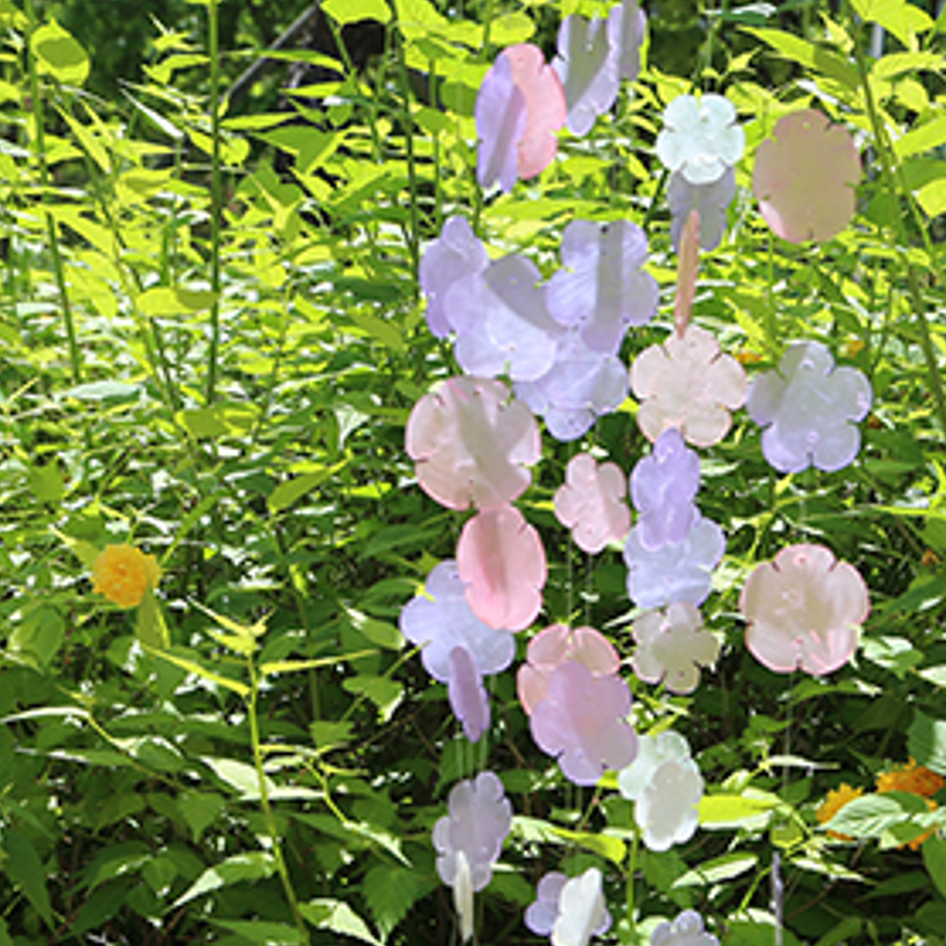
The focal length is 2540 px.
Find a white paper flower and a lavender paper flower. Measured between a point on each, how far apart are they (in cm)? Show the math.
White paper flower: at (665, 791), depth ≈ 95.7 cm
Lavender paper flower: at (600, 284), depth ≈ 89.8 cm
Offset across the image ≈ 18.5 cm
Depth offset = 95.7 - 89.8 = 5.9 cm
Distance = √(offset across the image² + depth offset²) = √(18.5² + 5.9²) = 19.4 cm
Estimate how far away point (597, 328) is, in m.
0.898
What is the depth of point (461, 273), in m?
0.919
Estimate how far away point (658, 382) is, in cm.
93.6
